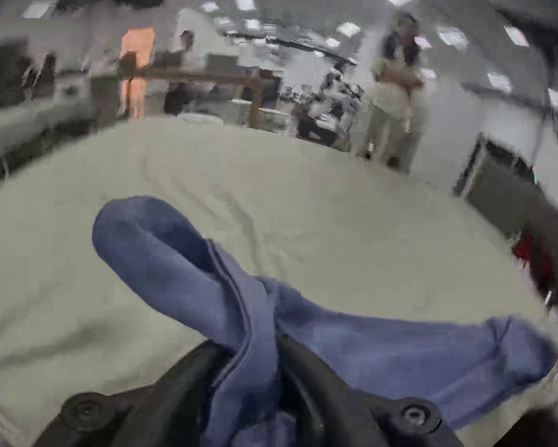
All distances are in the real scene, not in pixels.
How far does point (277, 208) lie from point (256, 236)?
0.100 meters

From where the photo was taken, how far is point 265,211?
38.6cm

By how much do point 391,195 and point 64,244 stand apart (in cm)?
80.0

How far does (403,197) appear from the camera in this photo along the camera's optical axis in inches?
26.94

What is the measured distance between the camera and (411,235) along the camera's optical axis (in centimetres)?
45.8

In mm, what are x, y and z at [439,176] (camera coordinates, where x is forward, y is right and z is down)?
(2863, 2533, -743)

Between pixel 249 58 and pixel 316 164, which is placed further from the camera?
pixel 249 58

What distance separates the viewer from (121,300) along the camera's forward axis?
0.177 m

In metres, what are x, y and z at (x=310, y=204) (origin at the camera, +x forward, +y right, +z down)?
(0.453, 0.066, -0.040)

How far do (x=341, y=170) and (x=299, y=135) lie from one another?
319.2cm

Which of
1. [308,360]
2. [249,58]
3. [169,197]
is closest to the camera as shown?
[308,360]

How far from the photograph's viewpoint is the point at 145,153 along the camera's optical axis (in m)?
0.501

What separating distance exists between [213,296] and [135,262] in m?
0.035

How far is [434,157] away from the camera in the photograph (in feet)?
8.987

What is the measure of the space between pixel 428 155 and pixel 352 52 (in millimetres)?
5636

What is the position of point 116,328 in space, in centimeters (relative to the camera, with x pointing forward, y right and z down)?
(15.2, -15.0, 9.8)

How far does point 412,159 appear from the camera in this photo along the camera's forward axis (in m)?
2.846

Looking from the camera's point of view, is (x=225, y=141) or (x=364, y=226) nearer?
(x=364, y=226)

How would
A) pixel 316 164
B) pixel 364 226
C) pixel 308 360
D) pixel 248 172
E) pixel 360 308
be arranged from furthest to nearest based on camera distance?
pixel 316 164 > pixel 248 172 > pixel 364 226 > pixel 360 308 > pixel 308 360

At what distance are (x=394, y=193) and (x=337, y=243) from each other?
46.2 centimetres

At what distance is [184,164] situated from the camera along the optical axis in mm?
482

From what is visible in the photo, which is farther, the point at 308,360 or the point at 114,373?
the point at 114,373

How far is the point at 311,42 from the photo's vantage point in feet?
19.241
